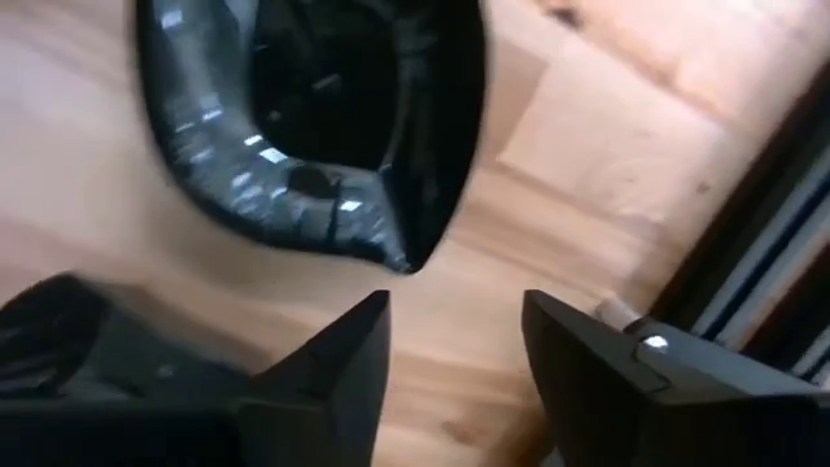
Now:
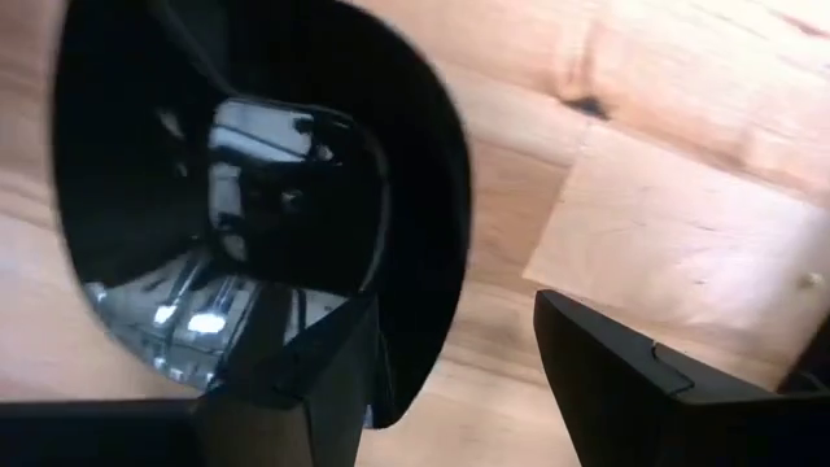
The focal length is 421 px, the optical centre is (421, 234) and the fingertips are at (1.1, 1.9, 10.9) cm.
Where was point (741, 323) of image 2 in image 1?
[656, 217]
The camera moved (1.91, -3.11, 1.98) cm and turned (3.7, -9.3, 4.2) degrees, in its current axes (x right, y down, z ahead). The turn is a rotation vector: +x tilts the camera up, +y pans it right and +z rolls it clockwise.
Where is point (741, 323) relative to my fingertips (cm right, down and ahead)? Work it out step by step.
Same point in image 1: (656, 217)
Lens distortion: small
Corrected for the turn = (656, 217) rotated by (-3.7, 9.3, -4.2) degrees = (754, 222)
Parallax in y = 222 - 323 = -101 px
Pixels from centre = 222 - 234 = -12 px
Depth = (focal length * move down - pixels from centre * move ahead) / parallax = (421 * (-3.11) - (-12) * 1.98) / (-101) = (-1309.31 - (-23.76)) / (-101) = -1285.55 / (-101) = 12.7 cm
Right of the camera = (x - centre x) * depth / focal length = (741 - 421) * 12.7 / 421 = 9.7 cm
Down from the camera = (y - centre y) * depth / focal length = (323 - 234) * 12.7 / 421 = 2.7 cm
From the fingertips = (right, down, depth) - fingertips = (9.7, 2.7, 12.7) - (1.1, 1.9, 10.9) = (8.6, 0.8, 1.8) cm
Would closing now pinch that exact spot? no
